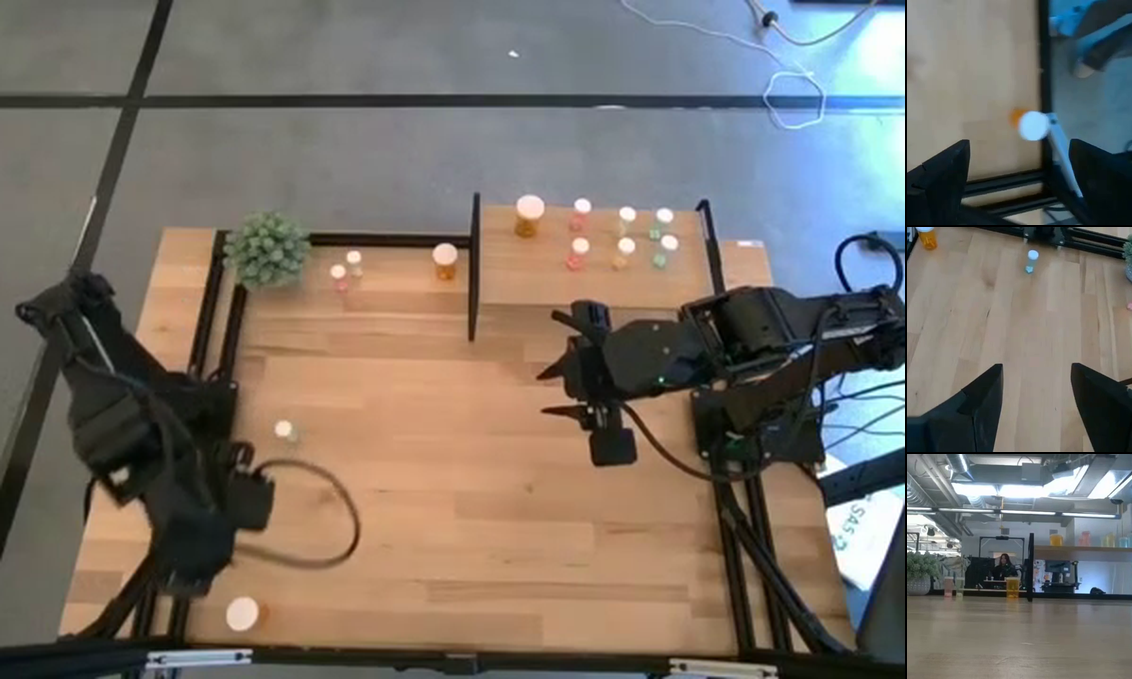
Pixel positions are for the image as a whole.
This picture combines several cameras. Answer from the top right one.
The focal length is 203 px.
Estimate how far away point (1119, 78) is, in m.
1.372
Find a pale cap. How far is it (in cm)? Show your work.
Pixel: (1029, 124)
Edges: (1034, 111), (1034, 140)
Size in the image = 140 − 111 = 29 px
True size ≈ 4.4 cm
Distance = focal length × true size / size in the image = 203 × 4.4 / 29 = 30.8 cm
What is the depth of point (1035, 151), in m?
0.392
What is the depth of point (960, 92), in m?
0.334
